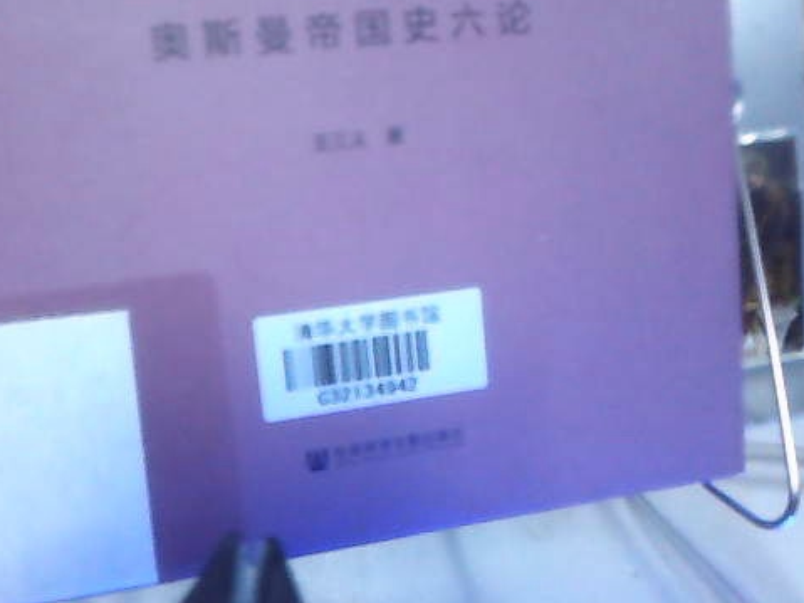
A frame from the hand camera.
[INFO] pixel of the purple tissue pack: purple tissue pack not found
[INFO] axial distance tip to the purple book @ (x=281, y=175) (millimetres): 52
